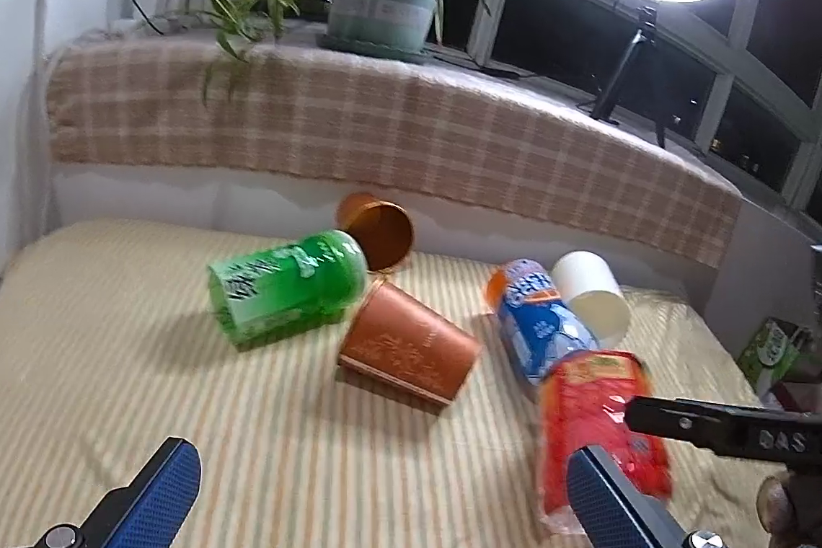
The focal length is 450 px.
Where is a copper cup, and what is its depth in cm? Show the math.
Pixel: (377, 231)
Opposite edges: (354, 194), (402, 261)
Apparent span = √((402 − 354)² + (261 − 194)²) = 82 px
Physical span ≈ 8.7 cm
Depth = focal length × physical span / apparent span = 450 × 8.7 / 82 = 47.7 cm
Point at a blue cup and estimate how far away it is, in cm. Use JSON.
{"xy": [535, 317], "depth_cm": 33.6}
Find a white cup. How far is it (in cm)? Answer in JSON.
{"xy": [590, 295], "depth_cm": 36.7}
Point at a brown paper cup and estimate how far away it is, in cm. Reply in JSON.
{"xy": [414, 355], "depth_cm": 28.3}
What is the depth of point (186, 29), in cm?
48.9
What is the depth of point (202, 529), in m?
0.20
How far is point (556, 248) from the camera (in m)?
0.52
